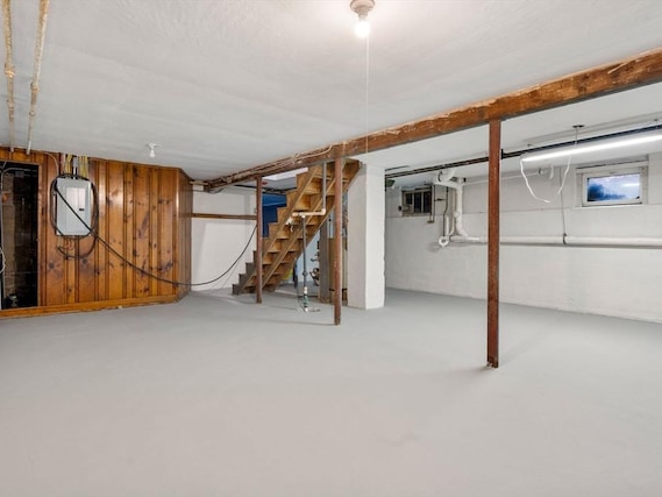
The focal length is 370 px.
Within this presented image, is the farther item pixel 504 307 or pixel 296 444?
pixel 504 307

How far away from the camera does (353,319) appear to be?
14.6ft

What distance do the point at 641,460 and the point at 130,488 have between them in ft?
7.05

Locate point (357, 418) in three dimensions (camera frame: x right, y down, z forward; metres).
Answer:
(0.14, 0.91, 2.00)

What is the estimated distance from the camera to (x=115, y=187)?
5208 mm

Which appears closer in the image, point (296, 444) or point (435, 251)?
point (296, 444)

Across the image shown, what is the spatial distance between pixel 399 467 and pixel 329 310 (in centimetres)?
344

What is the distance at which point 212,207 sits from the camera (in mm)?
7325

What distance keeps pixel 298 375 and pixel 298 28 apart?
2141 millimetres

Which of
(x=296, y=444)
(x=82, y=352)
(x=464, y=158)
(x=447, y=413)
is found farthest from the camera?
(x=464, y=158)

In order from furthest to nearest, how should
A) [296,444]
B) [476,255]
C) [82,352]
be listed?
1. [476,255]
2. [82,352]
3. [296,444]

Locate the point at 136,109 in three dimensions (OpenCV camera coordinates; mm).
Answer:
(-1658, -1181, 3130)

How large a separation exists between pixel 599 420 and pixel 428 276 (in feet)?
16.6

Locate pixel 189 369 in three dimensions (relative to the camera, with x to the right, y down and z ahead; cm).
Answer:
(-104, 89, 270)

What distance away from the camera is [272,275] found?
21.8ft

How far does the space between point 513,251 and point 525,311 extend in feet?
3.55

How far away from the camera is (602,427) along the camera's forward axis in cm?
194

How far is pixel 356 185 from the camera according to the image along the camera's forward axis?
17.1 ft

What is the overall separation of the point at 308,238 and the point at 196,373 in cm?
345

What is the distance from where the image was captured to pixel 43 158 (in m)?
4.66

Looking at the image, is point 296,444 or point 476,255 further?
point 476,255

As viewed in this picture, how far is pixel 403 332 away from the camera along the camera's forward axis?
388 cm

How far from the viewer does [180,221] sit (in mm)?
5928
